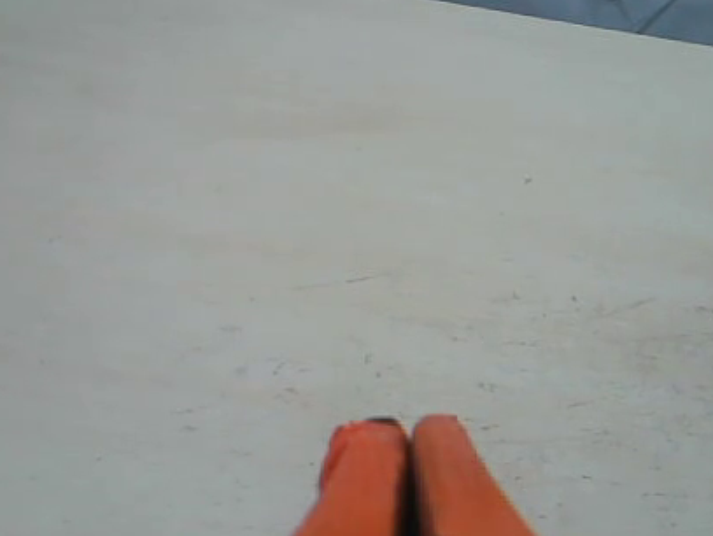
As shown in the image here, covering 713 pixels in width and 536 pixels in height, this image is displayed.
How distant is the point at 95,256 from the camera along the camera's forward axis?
0.376m

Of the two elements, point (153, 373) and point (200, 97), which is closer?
point (153, 373)

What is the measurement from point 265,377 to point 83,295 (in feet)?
0.278

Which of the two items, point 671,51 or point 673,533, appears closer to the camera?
point 673,533

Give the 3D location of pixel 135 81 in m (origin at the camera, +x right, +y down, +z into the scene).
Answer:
(-0.125, -0.106, 0.495)

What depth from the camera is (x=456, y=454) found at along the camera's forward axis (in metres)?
0.103

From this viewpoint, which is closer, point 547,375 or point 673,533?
point 673,533

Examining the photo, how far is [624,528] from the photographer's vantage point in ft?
0.985

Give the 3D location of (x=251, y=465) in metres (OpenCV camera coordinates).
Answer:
(-0.036, 0.068, 0.302)

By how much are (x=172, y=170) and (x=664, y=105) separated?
1.061 ft

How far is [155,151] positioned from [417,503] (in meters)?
0.371

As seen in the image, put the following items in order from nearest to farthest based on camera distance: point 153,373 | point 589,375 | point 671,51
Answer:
point 153,373
point 589,375
point 671,51

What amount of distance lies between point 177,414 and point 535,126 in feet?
0.974

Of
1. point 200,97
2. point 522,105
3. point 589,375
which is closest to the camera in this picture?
point 589,375

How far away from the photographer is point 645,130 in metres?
0.527

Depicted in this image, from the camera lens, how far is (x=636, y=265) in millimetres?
418

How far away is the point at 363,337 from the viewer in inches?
14.06

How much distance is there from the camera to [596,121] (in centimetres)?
52.8

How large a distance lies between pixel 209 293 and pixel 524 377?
136 mm

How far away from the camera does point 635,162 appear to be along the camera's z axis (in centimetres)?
49.5

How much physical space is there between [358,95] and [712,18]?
0.355m

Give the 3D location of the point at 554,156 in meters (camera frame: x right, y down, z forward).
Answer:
(0.114, -0.064, 0.490)

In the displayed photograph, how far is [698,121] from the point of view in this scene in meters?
0.544
